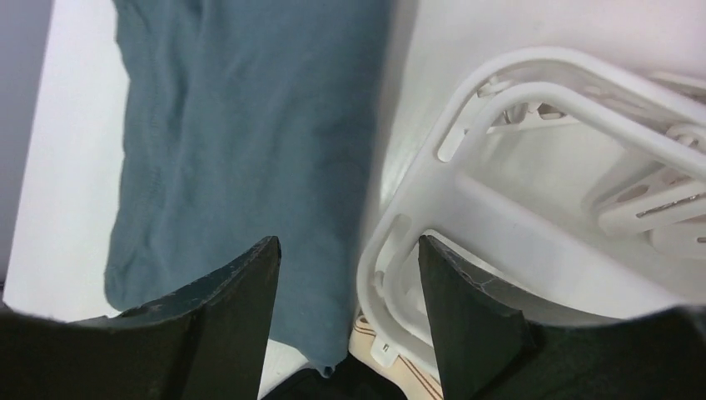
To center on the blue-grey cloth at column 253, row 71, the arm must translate left.
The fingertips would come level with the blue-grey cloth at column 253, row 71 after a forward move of 10 cm.
